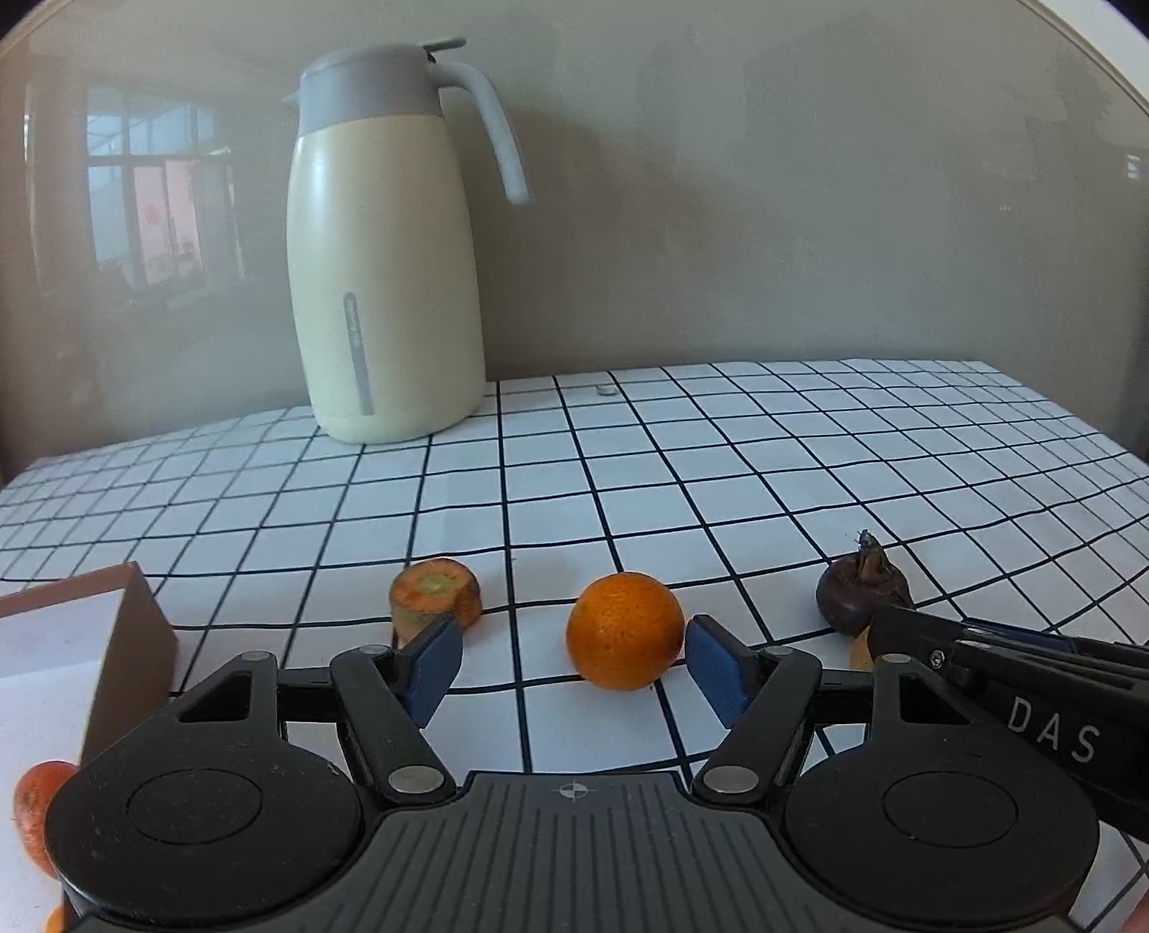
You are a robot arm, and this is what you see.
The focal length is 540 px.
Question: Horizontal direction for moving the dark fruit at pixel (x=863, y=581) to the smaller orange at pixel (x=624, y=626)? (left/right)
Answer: left

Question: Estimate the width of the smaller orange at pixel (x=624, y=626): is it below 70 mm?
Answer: Yes.

